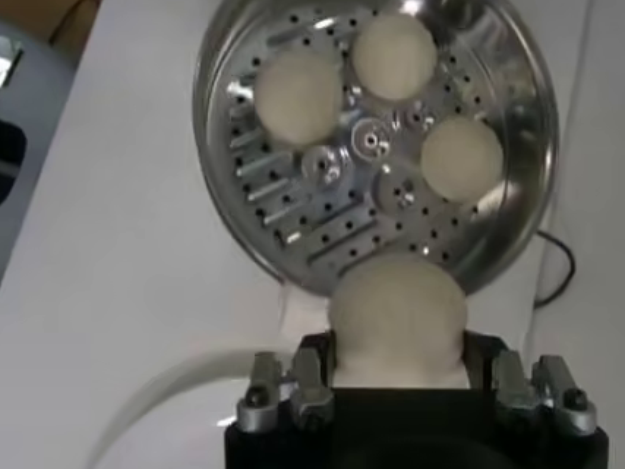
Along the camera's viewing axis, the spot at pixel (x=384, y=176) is 43.4 centimeters out.
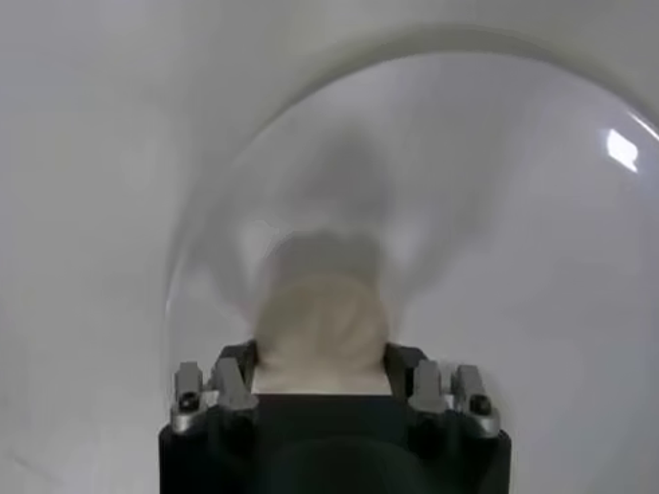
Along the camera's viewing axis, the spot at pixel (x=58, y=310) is 24.2 centimeters out.
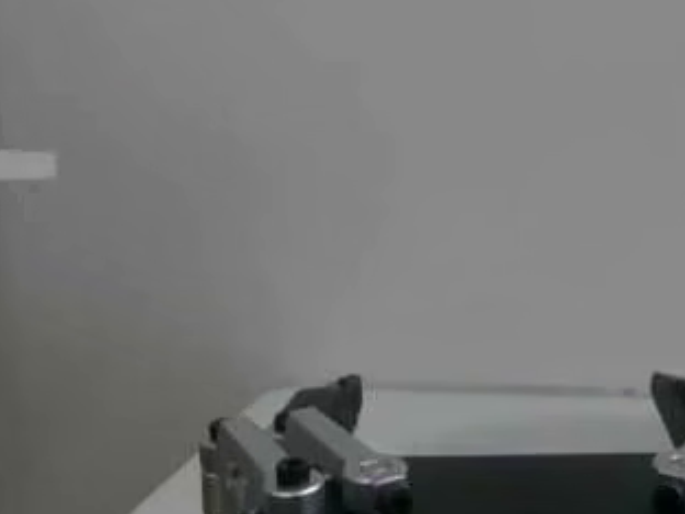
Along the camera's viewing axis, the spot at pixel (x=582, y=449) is 52.2 centimeters out.
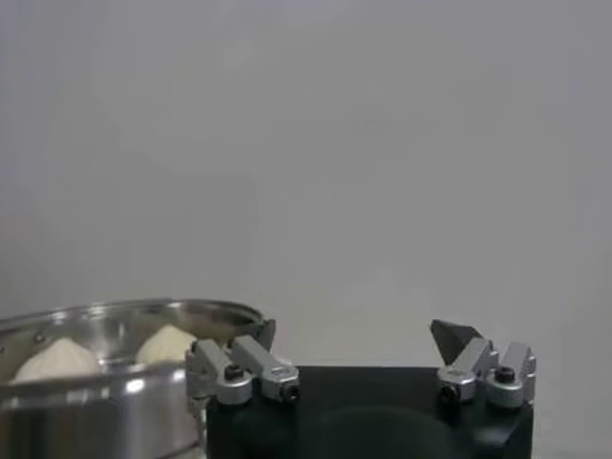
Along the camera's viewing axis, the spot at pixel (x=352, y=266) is 63.0 centimeters out.
